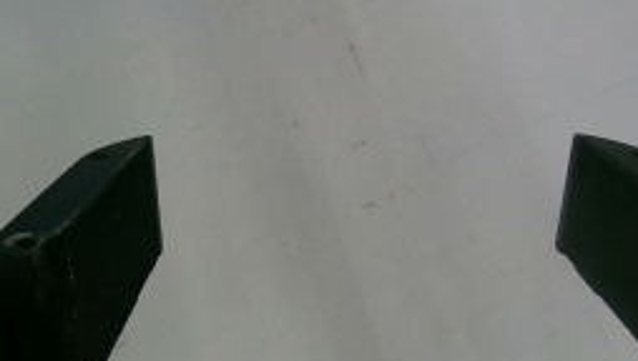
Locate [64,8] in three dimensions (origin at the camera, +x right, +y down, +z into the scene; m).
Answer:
(-0.114, -0.077, 0.237)

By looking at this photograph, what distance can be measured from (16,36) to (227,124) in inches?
3.99

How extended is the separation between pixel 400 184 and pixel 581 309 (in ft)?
0.315

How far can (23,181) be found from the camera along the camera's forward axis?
0.228 meters

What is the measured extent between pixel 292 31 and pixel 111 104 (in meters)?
0.086

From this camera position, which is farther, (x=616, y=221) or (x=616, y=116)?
(x=616, y=116)

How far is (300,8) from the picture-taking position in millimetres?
246

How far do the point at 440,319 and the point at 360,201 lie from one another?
0.198 ft

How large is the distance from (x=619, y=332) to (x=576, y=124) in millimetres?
93

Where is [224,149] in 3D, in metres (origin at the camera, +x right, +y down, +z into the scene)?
(-0.041, -0.014, 0.237)

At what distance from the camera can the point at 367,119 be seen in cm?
24.4

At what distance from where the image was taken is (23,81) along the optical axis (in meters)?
0.232

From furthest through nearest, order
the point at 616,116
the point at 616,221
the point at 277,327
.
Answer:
the point at 616,116, the point at 277,327, the point at 616,221

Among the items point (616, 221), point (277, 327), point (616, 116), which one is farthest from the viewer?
point (616, 116)

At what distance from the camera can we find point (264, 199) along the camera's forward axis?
236 millimetres

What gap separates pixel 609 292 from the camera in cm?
8.9

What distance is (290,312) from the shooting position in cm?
23.3

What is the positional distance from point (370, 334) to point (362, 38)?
0.428ft

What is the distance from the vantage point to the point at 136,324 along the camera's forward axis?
0.227m

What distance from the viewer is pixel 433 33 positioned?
0.822ft

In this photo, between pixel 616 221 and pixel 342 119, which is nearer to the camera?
pixel 616 221

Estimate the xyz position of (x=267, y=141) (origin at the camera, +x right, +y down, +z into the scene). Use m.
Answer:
(-0.023, -0.017, 0.239)

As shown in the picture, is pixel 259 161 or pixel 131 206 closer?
pixel 131 206
